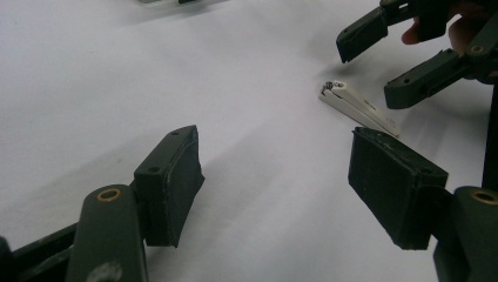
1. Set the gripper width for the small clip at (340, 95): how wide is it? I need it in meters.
0.016 meters
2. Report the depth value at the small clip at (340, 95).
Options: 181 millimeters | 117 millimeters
181 millimeters
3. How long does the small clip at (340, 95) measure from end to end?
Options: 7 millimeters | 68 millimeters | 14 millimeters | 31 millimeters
68 millimeters
